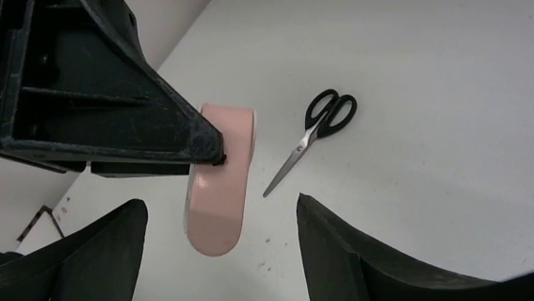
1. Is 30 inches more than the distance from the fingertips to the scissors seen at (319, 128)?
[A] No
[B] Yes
B
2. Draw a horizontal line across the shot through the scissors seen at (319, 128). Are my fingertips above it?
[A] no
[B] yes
A
